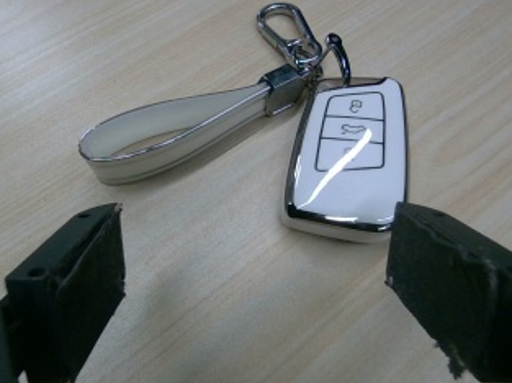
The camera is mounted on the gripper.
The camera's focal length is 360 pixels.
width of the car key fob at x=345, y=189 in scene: 38 mm.
